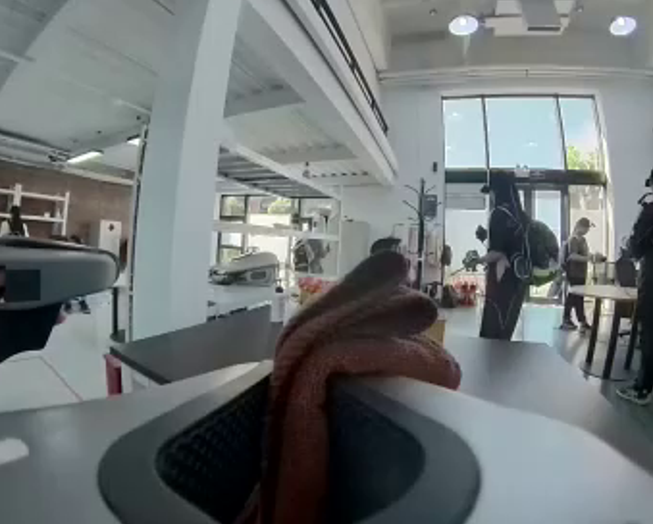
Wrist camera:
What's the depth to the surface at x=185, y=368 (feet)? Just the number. 2.1
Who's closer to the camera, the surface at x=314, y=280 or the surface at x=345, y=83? surface at x=314, y=280
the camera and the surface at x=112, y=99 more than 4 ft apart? yes
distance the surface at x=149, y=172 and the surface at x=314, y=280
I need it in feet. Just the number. 2.6
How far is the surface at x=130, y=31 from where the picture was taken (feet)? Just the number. 5.0
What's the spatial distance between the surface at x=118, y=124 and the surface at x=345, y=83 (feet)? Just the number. 10.3
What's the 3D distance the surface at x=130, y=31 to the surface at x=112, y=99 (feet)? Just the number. 4.3
